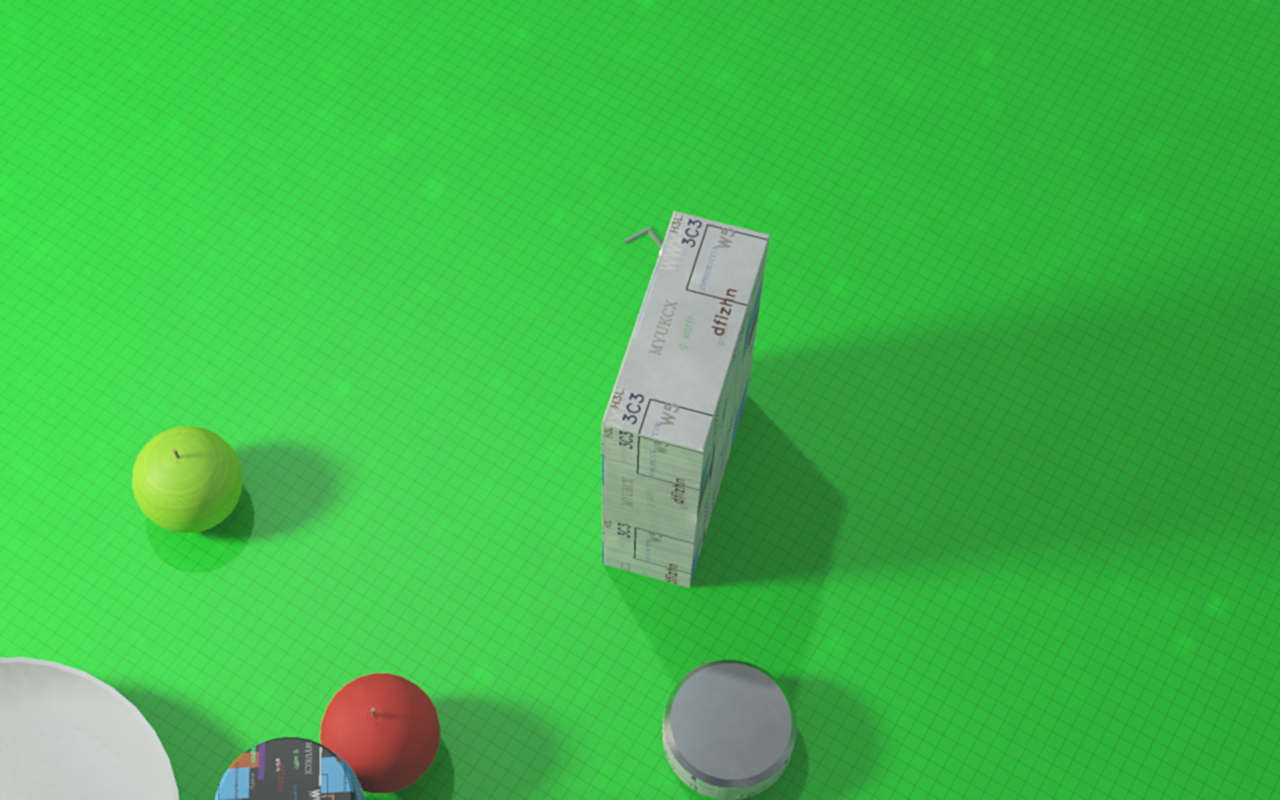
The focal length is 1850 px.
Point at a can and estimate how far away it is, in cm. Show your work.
Position in the image: (729, 729)
Endpoints: (663, 730), (796, 730)
Span in the image = 796 - 663 = 133 px
Actual span: about 8.4 cm
Depth = focal length * actual span / span in the image = 1850 * 8.4 / 133 = 116.8 cm
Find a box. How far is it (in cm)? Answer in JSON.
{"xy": [680, 397], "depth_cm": 109.1}
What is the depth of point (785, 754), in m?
1.17
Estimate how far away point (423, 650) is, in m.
1.23
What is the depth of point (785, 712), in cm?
117.9
